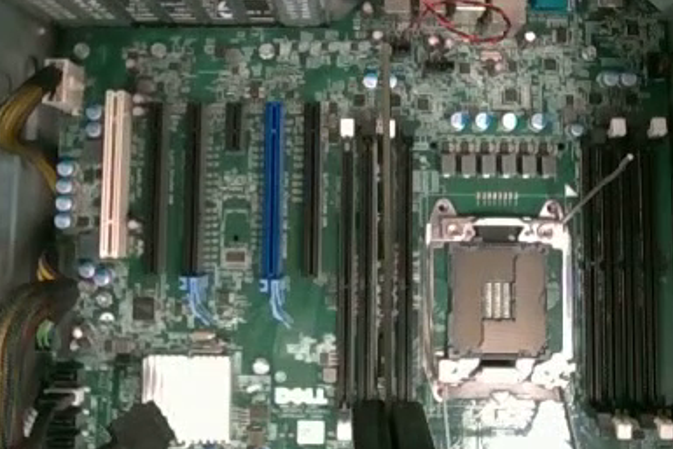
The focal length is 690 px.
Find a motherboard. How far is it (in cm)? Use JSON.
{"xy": [313, 219], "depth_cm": 35.3}
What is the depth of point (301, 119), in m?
0.365
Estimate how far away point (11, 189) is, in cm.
33.4
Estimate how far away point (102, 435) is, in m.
0.352
